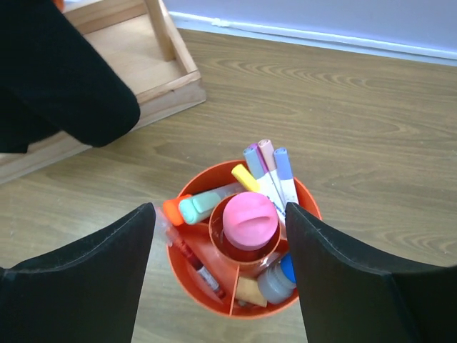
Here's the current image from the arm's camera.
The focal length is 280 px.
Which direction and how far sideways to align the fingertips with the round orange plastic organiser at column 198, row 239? left: 1.0 inches
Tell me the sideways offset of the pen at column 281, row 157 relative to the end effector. right: 2.2 inches
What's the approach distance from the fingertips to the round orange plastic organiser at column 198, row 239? 2.2 inches
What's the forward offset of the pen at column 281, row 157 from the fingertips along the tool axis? 3.9 inches
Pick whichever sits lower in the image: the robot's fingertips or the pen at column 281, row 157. the robot's fingertips
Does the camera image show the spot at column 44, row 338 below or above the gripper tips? below
